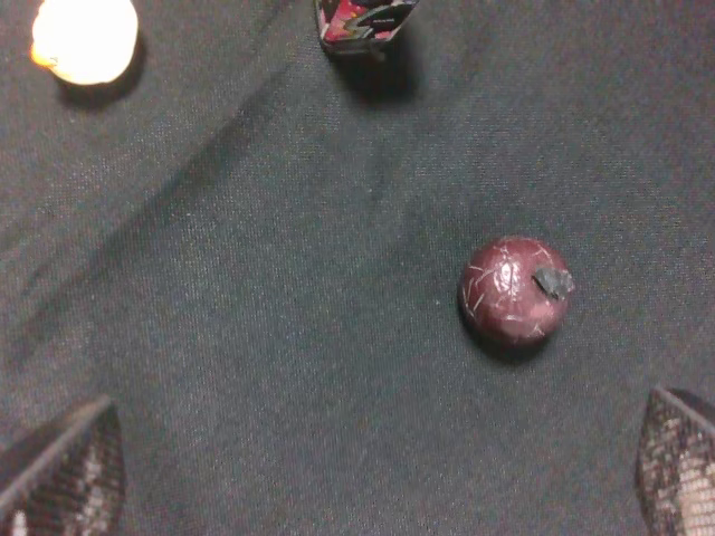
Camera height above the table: 0.369 m.
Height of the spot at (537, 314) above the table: 0.048 m.
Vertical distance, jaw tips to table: 0.254 m.
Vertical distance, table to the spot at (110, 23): 0.017 m.
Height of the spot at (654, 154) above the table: 0.000 m.
